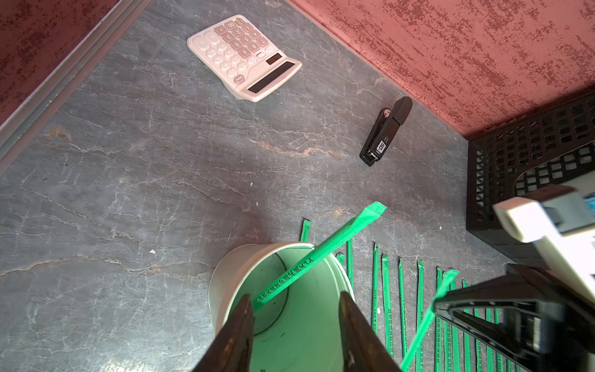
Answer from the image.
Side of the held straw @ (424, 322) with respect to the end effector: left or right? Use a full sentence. In the photo, the held straw @ (424, 322) is found to the right of the gripper.
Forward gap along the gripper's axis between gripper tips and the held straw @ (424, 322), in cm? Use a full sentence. Moving straight along its axis, the tool tip reaches the level of the held straw @ (424, 322) after 17.1 cm.
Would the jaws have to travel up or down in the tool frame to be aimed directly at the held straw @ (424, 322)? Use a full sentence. To aim directly at the held straw @ (424, 322), the end effector must shift, in its own frame, down.
